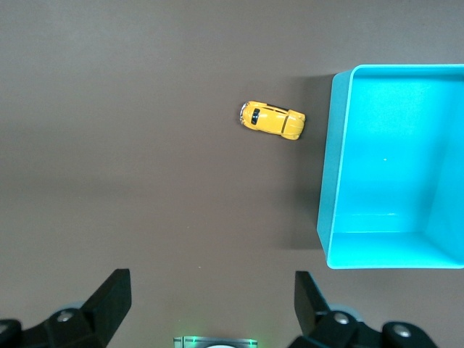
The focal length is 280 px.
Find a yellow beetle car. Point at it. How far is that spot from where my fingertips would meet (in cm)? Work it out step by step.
Where the fingertips would meet: pixel (215, 277), depth ≈ 16.4 cm
Yellow beetle car: pixel (258, 116), depth ≈ 45.3 cm
Forward = object depth − fingertip depth = 45.3 − 16.4 = 28.9 cm
Right of the fingertips ≈ 5.1 cm
Down from the fingertips ≈ -15.5 cm
Total distance = √(forward² + right² + down²) = √(28.9² + 5.1² + (-15.5)²) = 33.2 cm
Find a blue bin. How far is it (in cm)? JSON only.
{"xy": [392, 204], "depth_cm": 53.7}
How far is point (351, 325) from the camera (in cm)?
10.0
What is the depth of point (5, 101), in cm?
47.7
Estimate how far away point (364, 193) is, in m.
0.531
